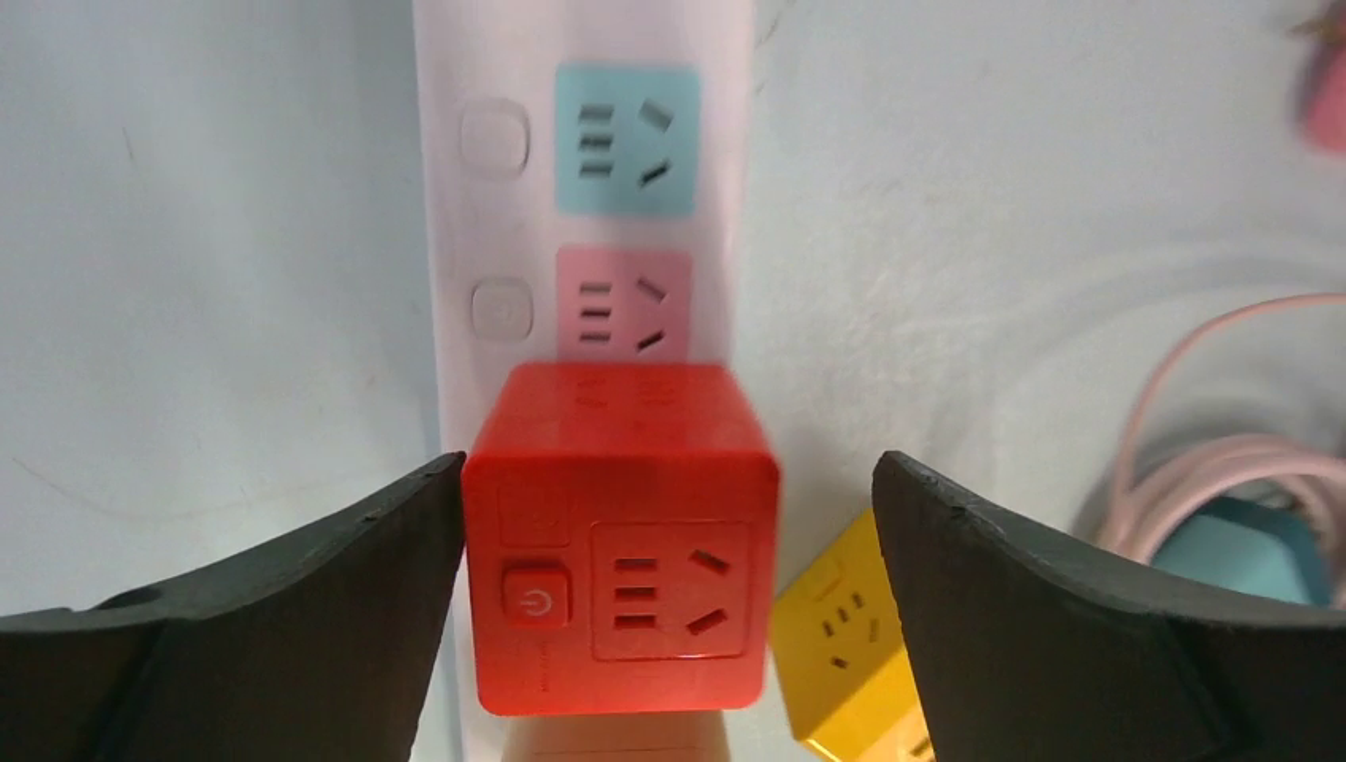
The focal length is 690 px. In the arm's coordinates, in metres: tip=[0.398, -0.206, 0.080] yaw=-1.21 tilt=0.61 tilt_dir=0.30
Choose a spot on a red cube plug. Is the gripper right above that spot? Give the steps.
Red cube plug: at (619, 540)
Going straight down, the gripper lands at: (670, 469)
Error right in the picture ~ -0.009 m
Error up in the picture ~ 0.000 m
Picture right, in the arm's axes = (cos(yaw), sin(yaw)) = (cos(-1.21), sin(-1.21)) = (0.353, -0.936)
Picture up, in the arm's axes = (-sin(yaw), cos(yaw)) = (0.936, 0.353)
Move = error right * picture right + error up * picture up = -0.009 * (0.353, -0.936) + 0.000 * (0.936, 0.353) = (-0.003, 0.008) m
New position = tip + move = (0.398, -0.206) + (-0.003, 0.008) = (0.395, -0.198) m
Length of the move = sqrt((-0.003)**2 + 0.008**2) = 0.009 m
Lined up (within 0.02 m)? 0.009 < 0.02, so yes
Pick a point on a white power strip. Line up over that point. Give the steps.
White power strip: at (461, 238)
Going straight down, the gripper lands at: (670, 469)
Error right in the picture ~ -0.050 m
Error up in the picture ~ 0.048 m
Picture right, in the arm's axes = (cos(yaw), sin(yaw)) = (cos(-1.21), sin(-1.21)) = (0.353, -0.936)
Picture up, in the arm's axes = (-sin(yaw), cos(yaw)) = (0.936, 0.353)
Move = error right * picture right + error up * picture up = -0.050 * (0.353, -0.936) + 0.048 * (0.936, 0.353) = (0.027, 0.064) m
New position = tip + move = (0.398, -0.206) + (0.027, 0.064) = (0.425, -0.142) m
Length of the move = sqrt(0.027**2 + 0.064**2) = 0.069 m
Lined up to begin with (within 0.02 m)? 0.069 >= 0.02, so no
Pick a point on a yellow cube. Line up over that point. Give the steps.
Yellow cube: at (842, 651)
Going straight down, the gripper lands at: (670, 469)
Error right in the picture ~ 0.049 m
Error up in the picture ~ -0.068 m
Picture right, in the arm's axes = (cos(yaw), sin(yaw)) = (cos(-1.21), sin(-1.21)) = (0.353, -0.936)
Picture up, in the arm's axes = (-sin(yaw), cos(yaw)) = (0.936, 0.353)
Move = error right * picture right + error up * picture up = 0.049 * (0.353, -0.936) + (-0.068) * (0.936, 0.353) = (-0.046, -0.070) m
New position = tip + move = (0.398, -0.206) + (-0.046, -0.070) = (0.352, -0.276) m
Length of the move = sqrt((-0.046)**2 + (-0.070)**2) = 0.084 m
Lined up to begin with (within 0.02 m)? 0.084 >= 0.02, so no
